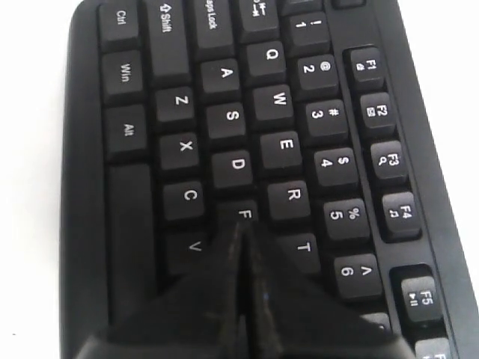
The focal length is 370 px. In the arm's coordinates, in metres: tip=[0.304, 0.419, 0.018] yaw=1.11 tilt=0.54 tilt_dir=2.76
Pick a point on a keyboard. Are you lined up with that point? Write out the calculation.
Keyboard: pixel (273, 112)
Where the gripper would land: (244, 265)
Error right in the picture ≈ 0.010 m
Error up in the picture ≈ 0.058 m
Picture right, in the arm's axes = (cos(yaw), sin(yaw)) = (cos(1.11), sin(1.11)) = (0.445, 0.896)
Picture up, in the arm's axes = (-sin(yaw), cos(yaw)) = (-0.896, 0.445)
Move = error right · picture right + error up · picture up = 0.010 · (0.445, 0.896) + 0.058 · (-0.896, 0.445) = (-0.048, 0.035) m
Goal = tip + move = (0.304, 0.419) + (-0.048, 0.035) = (0.256, 0.454) m
Length of the move = √((-0.048)² + 0.035²) = 0.059 m
Lined up (within 0.02 m)? 0.059 ≥ 0.02, so no
